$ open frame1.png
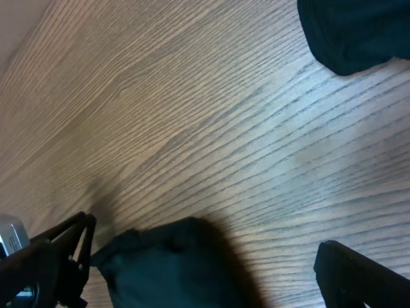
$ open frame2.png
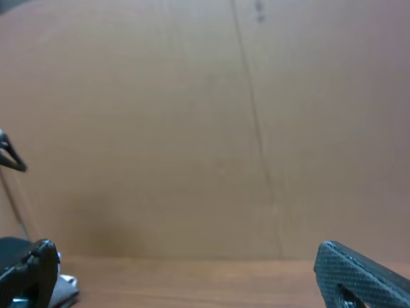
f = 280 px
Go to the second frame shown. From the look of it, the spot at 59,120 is 78.2 cm from the camera.
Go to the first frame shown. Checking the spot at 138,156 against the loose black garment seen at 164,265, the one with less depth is the loose black garment seen at 164,265.
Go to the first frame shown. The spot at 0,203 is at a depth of 51.3 cm.
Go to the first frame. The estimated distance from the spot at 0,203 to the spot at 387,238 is 61.6 cm.
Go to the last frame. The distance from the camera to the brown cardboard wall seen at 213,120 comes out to 64.4 cm.
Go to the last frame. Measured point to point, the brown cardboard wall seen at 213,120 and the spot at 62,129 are 46.1 cm apart.
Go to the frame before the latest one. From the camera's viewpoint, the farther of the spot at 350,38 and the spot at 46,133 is the spot at 46,133.
